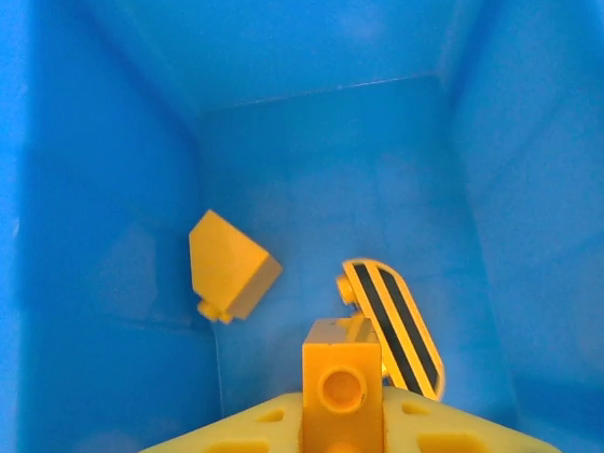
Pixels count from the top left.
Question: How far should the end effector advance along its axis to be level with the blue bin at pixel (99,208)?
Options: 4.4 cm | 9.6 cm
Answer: 4.4 cm

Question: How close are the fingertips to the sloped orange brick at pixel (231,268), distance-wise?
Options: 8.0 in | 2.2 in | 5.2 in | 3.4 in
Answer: 3.4 in

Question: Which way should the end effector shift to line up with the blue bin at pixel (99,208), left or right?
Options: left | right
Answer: left

